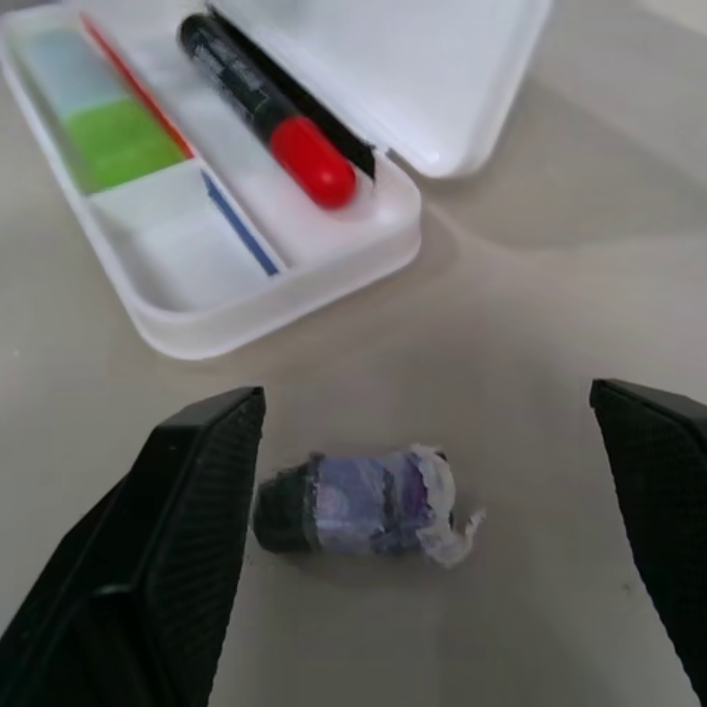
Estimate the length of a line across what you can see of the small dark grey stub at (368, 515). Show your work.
Real span ≈ 1.9 cm
Opposite edges: (365, 554), (374, 456)
Apparent span = sqrt((374 - 365)^2 + (554 - 456)^2) = 98 px
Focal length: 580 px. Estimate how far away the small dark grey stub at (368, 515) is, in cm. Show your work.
Depth = focal length * real span / apparent span = 580 * 1.9 / 98 = 11.2 cm
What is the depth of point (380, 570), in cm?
11.7
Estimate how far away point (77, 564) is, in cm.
6.1
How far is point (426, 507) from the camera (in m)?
0.108
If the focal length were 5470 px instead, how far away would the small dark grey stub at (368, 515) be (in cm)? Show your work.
Depth = focal length * real span / apparent span = 5470 * 1.9 / 98 = 106.1 cm
